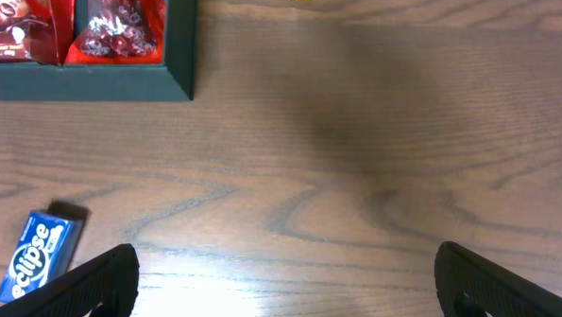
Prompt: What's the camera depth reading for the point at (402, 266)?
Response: 29.2 cm

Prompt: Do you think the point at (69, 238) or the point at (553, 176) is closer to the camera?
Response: the point at (69, 238)

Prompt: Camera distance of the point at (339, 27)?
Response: 32.9 cm

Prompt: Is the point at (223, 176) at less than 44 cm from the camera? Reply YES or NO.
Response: YES

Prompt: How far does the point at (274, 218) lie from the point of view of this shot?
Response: 29.5 cm

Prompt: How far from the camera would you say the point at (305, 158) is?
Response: 30.5 cm

